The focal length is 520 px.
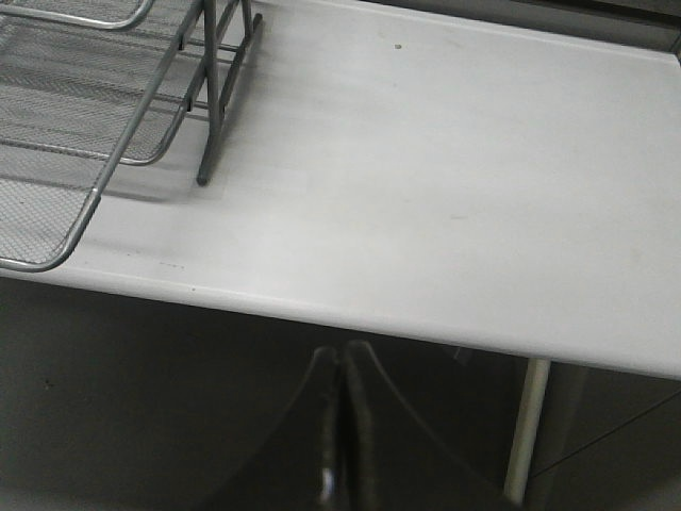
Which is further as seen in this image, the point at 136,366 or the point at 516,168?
the point at 136,366

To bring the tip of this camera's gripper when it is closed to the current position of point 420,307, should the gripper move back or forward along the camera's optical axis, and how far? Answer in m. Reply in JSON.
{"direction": "forward", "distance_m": 0.325}

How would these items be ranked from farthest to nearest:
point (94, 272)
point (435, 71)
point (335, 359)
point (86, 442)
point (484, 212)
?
point (86, 442), point (435, 71), point (484, 212), point (94, 272), point (335, 359)

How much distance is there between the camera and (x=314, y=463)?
7.0 centimetres

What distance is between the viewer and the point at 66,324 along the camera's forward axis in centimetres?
117.9

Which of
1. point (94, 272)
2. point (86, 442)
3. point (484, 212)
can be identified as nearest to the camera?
point (94, 272)

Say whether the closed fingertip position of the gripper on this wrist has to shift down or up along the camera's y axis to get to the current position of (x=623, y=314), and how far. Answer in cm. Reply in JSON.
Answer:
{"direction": "down", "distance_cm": 3.0}

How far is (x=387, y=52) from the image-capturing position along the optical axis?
2.124 feet

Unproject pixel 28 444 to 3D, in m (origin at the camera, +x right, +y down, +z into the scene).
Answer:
(-0.606, 0.394, 1.035)

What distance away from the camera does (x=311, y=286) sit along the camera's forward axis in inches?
17.37

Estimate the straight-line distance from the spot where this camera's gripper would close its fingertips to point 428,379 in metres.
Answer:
1.029

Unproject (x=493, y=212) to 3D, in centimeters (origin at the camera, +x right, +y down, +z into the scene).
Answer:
(15.3, -3.0, 51.5)

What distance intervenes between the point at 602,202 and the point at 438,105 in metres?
0.203

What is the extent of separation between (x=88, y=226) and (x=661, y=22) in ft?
2.402

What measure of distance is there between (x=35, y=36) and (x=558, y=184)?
0.579 metres

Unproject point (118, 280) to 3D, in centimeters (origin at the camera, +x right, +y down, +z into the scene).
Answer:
(-17.7, 3.0, 42.6)

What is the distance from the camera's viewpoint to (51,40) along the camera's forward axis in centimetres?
57.0

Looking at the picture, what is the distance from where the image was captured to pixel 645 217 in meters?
0.535

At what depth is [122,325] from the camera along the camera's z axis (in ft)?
3.895

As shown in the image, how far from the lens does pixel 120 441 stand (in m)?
1.053

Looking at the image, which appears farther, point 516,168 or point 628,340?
point 516,168

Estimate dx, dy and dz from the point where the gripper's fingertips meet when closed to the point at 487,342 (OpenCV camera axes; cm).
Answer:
(12.1, 5.0, 31.6)

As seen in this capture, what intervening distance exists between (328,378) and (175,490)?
1065mm

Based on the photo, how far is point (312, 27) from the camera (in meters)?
0.660

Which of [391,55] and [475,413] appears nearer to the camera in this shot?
[391,55]

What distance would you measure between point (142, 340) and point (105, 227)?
79.6cm
